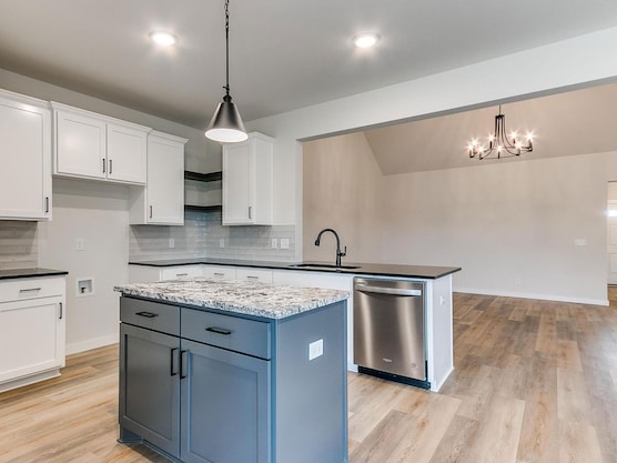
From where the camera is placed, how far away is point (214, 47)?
2.78 meters

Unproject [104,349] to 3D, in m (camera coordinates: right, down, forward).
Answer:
(-2.20, 1.28, 3.89)

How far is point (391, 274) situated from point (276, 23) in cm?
205

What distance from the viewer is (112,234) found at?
4.07 m

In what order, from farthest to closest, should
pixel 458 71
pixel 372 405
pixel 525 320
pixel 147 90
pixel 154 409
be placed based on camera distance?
pixel 525 320
pixel 147 90
pixel 458 71
pixel 372 405
pixel 154 409

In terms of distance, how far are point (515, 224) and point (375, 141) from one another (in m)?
3.30

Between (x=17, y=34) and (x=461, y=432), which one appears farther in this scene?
(x=17, y=34)

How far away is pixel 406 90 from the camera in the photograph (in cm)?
333

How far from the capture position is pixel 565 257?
6353 millimetres

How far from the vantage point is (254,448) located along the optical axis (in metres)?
1.47

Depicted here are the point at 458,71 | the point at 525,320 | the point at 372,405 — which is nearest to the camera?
the point at 372,405

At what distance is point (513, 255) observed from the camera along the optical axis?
6.87m

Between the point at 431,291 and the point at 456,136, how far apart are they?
5.07m

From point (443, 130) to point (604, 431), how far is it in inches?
224

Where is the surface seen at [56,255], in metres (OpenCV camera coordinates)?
(-2.50, 0.24, 3.58)

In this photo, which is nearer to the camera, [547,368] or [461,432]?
[461,432]

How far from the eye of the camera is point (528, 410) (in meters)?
2.43

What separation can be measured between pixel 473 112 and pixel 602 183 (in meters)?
2.56

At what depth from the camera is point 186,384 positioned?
5.71 ft

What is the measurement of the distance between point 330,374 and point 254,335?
503 mm

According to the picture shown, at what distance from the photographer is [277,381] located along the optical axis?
1.43 metres

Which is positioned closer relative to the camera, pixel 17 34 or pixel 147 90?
pixel 17 34

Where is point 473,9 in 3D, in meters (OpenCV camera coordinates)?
(1.06, -1.42, 2.26)
